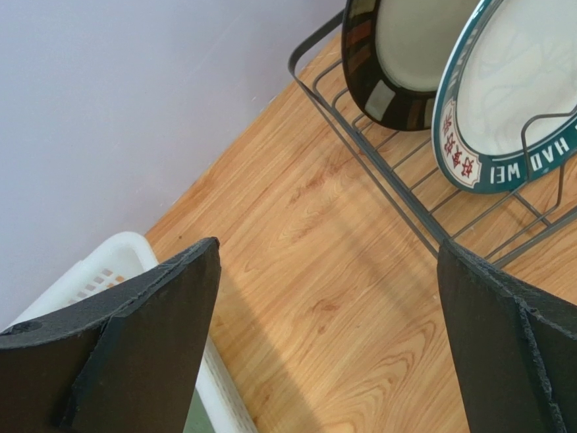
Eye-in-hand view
Q1. From where this photo was taken, how far away is the green-rimmed round plate @ (546, 68) in mm? Leave out the unit.
A1. 279

Q2. Quick one: fingertip distance to the dark-rimmed round plate @ (398, 38) in mm? Leave out the unit.
A2. 216

Q3. What's the sideways correction so the jaws line up with the green-rimmed round plate @ (546, 68) in mm?
A3. 141 to the right

